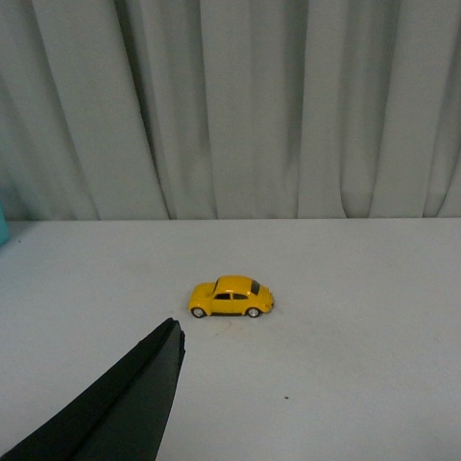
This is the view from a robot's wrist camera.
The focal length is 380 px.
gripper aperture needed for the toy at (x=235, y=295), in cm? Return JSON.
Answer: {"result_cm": 4.7}
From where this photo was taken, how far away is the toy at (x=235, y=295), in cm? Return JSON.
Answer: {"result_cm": 45.1}
